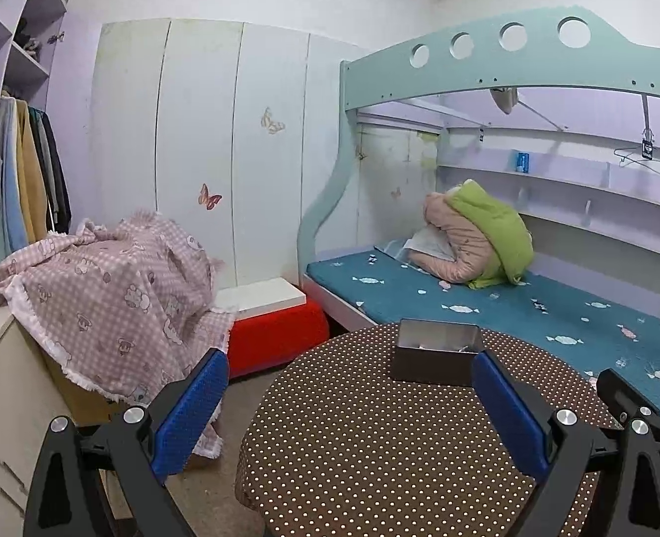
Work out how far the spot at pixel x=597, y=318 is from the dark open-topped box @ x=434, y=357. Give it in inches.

~52 inches

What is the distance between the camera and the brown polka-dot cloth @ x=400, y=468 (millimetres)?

~304 millimetres

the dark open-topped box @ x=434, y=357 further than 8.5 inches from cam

Yep

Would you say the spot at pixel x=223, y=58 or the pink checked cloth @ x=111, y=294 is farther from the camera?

The spot at pixel x=223, y=58

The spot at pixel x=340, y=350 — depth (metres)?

~0.56 metres

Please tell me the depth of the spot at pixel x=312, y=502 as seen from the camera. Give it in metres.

~0.26 metres

